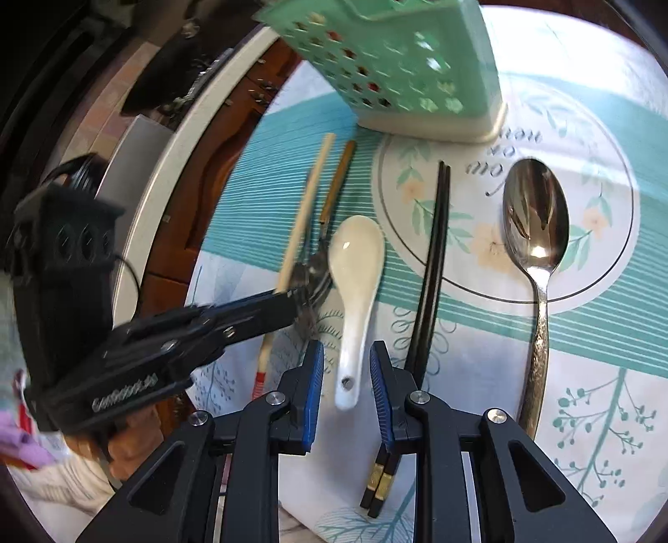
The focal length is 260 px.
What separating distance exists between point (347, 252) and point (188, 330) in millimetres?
110

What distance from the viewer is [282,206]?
0.761ft

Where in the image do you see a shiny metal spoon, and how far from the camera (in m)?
[536, 225], 0.100 m

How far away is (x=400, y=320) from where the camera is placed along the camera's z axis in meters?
0.147

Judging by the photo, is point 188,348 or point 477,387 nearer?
point 188,348

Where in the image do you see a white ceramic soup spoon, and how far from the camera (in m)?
(355, 284), 0.161 m

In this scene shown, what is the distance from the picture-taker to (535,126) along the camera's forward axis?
117 mm

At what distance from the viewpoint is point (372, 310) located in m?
0.158

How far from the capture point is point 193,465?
0.048 m

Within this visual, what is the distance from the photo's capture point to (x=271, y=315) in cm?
13.0

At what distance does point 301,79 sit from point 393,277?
36.9 cm

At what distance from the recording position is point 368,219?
17.3 centimetres

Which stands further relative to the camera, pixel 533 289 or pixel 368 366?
pixel 368 366

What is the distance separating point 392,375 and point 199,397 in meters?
0.261

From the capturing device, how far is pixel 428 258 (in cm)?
14.3

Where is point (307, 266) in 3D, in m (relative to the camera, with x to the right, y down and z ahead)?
(-0.025, -0.014, 0.176)

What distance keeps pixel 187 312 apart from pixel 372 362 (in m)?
0.121

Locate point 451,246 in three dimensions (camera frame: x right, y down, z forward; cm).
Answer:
(6.3, -2.4, 14.0)

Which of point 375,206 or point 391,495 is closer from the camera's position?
point 391,495
